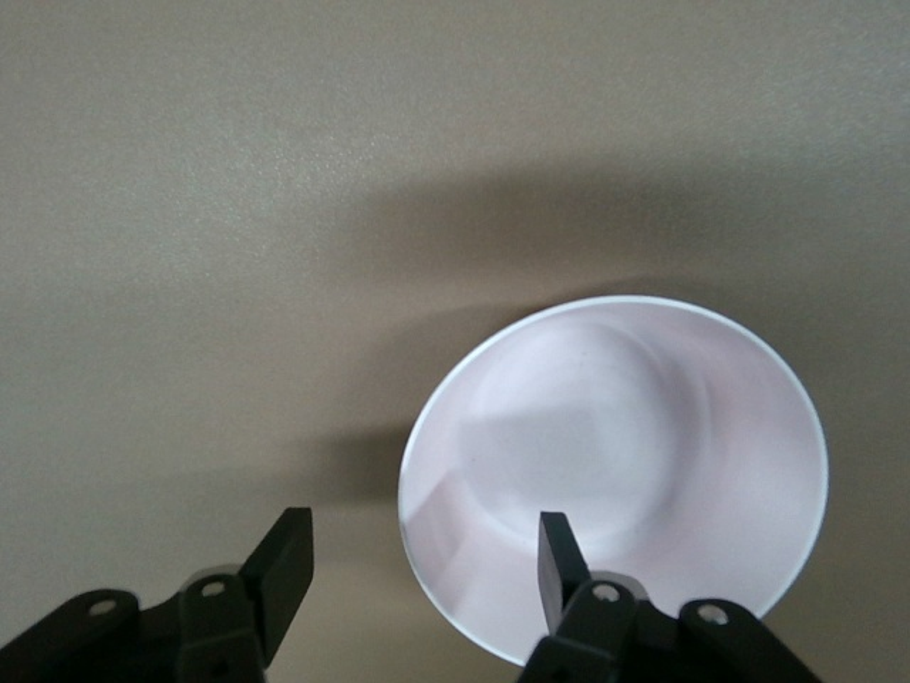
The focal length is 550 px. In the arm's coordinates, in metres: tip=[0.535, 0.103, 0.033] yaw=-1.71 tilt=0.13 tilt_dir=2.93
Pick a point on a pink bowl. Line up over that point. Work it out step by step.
Pink bowl: pixel (626, 454)
Spot straight below the gripper: (424, 556)
Error right in the image ≈ 0.068 m
Error up in the image ≈ 0.018 m
Image right, in the arm's axes = (cos(yaw), sin(yaw)) = (cos(-1.71), sin(-1.71)) = (-0.139, -0.990)
Image up, in the arm's axes = (-sin(yaw), cos(yaw)) = (0.990, -0.139)
Move = error right · image right + error up · image up = 0.068 · (-0.139, -0.990) + 0.018 · (0.990, -0.139) = (0.008, -0.070) m
Goal = tip + move = (0.535, 0.103) + (0.008, -0.070) = (0.543, 0.033) m
Length of the move = √(0.008² + (-0.070)²) = 0.070 m
Lined up already (within 0.02 m)? 0.070 ≥ 0.02, so no
